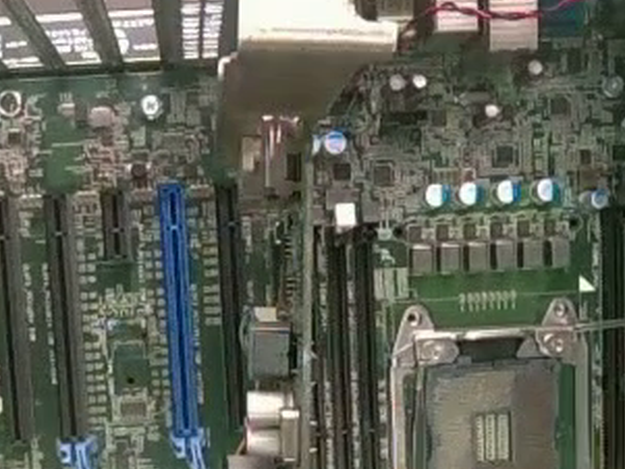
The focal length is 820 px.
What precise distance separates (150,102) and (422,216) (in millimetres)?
108

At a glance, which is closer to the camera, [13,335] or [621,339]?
[13,335]

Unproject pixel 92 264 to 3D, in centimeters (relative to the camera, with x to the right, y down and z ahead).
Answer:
(-8.0, 1.1, 29.3)

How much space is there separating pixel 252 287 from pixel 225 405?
0.045 meters

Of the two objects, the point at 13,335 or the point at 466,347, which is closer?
the point at 13,335

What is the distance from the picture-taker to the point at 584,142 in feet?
1.055

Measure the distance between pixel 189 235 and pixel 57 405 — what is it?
0.080 metres

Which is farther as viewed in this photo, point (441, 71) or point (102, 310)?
point (441, 71)

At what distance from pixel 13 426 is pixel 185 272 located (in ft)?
0.274

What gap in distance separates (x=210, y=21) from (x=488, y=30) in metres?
0.096

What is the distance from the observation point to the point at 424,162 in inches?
12.30

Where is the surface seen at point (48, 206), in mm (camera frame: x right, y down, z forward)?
(-93, -10, 285)

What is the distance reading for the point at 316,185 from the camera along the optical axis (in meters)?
0.305

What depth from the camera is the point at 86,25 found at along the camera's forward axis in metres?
0.248

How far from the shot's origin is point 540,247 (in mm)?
311

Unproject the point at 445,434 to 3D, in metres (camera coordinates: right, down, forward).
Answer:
(0.050, 0.076, 0.308)

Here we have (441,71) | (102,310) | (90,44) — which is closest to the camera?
(90,44)

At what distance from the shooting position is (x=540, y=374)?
12.37 inches

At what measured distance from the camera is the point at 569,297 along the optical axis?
31.9cm

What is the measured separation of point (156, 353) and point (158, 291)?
0.023m

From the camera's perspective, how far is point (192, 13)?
0.241m

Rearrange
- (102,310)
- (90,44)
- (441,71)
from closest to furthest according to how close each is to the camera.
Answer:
(90,44), (102,310), (441,71)

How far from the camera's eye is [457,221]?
31.3 cm
